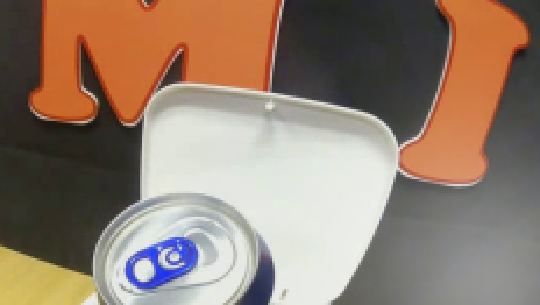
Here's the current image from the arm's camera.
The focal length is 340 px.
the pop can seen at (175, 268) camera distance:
9.2 centimeters
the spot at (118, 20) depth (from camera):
31.5 centimeters
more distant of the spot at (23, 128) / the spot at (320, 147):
the spot at (23, 128)
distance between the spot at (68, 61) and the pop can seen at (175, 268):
36.5 centimeters
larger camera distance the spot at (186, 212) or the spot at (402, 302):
the spot at (402, 302)
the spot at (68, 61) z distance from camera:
33.6 centimeters
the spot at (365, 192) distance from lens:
21.4 centimeters
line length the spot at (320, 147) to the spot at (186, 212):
12.6 centimeters
